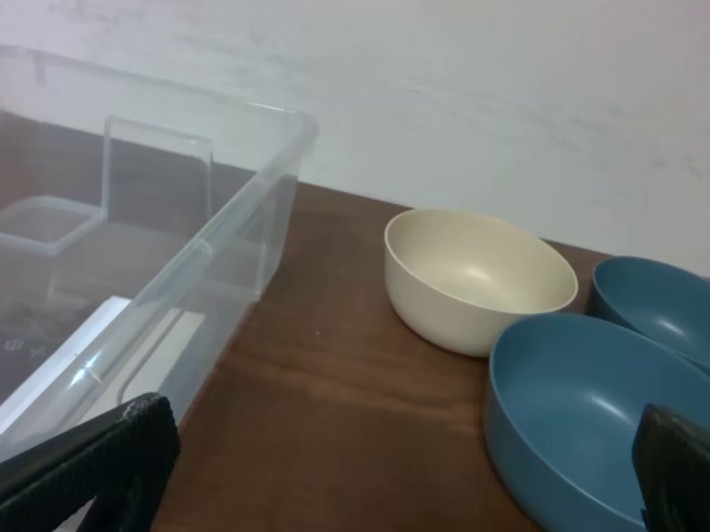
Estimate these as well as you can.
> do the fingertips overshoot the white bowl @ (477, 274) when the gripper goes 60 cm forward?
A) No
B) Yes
B) Yes
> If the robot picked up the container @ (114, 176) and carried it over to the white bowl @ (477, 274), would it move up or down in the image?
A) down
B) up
A) down
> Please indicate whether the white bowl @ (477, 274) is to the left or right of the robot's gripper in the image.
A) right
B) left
A) right
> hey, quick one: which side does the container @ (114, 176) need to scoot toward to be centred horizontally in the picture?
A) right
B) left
A) right
